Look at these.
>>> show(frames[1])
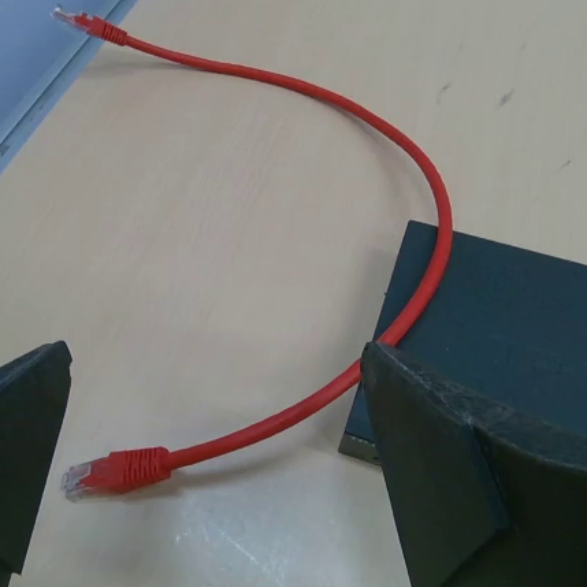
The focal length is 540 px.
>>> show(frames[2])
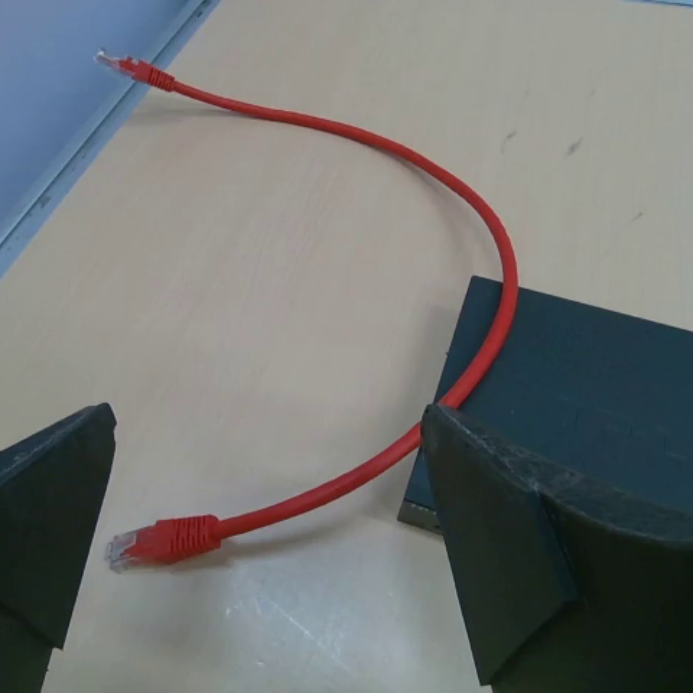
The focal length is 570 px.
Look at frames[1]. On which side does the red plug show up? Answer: left
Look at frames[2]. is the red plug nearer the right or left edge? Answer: left
